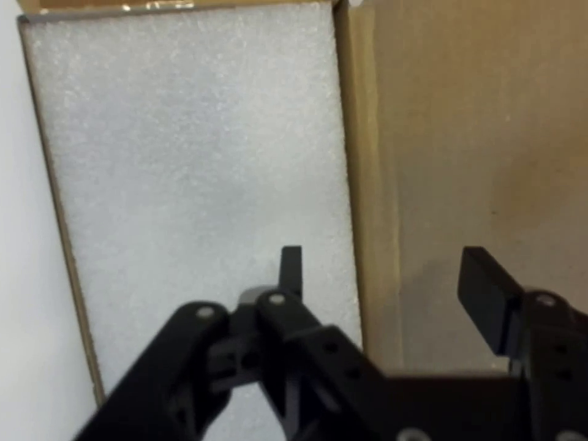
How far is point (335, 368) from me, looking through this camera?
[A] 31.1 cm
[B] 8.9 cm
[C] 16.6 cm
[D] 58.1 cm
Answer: B
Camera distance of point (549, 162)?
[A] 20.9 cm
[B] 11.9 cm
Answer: A
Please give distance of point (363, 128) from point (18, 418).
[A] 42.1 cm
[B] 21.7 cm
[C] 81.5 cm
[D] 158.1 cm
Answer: B
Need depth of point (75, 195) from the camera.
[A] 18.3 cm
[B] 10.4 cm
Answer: A
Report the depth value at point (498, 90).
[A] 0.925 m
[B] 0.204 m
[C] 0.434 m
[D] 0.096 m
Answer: B
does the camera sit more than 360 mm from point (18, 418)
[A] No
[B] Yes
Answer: A
